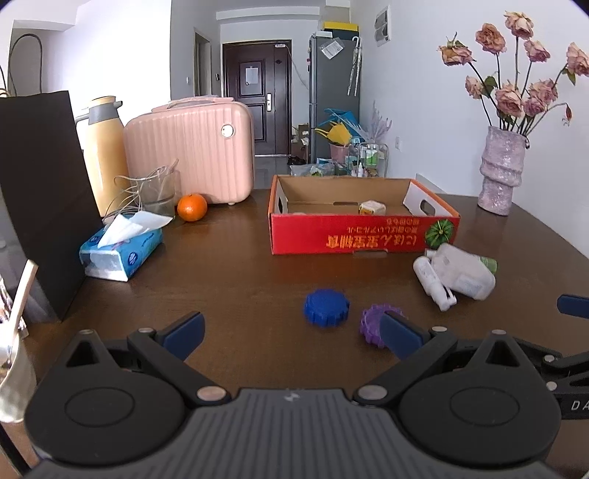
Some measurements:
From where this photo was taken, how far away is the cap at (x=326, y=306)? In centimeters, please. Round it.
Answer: 31
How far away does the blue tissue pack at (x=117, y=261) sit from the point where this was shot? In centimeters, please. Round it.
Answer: 35
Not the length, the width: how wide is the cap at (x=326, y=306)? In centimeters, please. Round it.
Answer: 5
